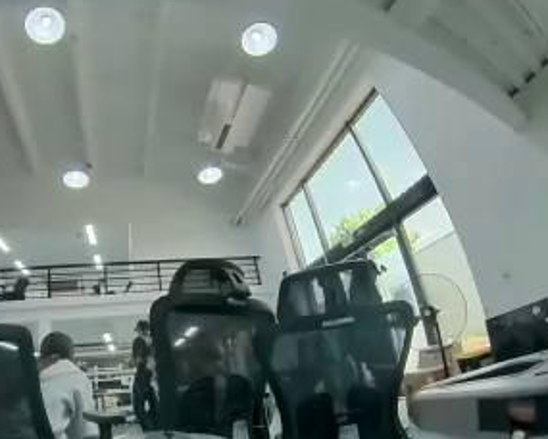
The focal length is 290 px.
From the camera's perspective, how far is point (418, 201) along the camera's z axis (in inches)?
157.25

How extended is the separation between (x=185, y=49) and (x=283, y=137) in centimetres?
210.7

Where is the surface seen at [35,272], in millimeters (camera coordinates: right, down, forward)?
(-4600, 871, 4336)

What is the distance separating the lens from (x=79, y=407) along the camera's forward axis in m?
0.772

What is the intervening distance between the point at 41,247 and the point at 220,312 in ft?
18.898

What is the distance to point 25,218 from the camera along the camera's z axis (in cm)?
439.9

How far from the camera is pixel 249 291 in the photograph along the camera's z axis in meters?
0.861

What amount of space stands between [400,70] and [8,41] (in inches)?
214.31

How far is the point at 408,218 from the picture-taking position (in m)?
4.308

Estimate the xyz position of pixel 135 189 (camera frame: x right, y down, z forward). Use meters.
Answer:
(-2.859, -0.736, 5.772)

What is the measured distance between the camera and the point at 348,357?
0.892 metres

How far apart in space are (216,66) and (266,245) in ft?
11.970

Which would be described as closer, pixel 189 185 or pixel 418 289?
pixel 418 289

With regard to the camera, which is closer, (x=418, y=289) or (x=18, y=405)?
(x=18, y=405)

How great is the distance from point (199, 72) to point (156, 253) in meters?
3.510

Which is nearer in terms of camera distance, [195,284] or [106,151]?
[195,284]

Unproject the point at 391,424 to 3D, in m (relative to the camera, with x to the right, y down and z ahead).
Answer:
(0.455, 0.659, 0.882)

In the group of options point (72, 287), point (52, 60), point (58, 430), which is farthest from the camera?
point (72, 287)

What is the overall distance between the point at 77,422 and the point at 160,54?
482.4 centimetres

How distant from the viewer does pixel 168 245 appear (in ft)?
19.053

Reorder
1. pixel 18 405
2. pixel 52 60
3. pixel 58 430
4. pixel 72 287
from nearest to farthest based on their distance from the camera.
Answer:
pixel 18 405 < pixel 58 430 < pixel 52 60 < pixel 72 287

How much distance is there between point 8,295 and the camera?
3.794 metres

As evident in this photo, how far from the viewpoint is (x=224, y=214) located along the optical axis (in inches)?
263.32
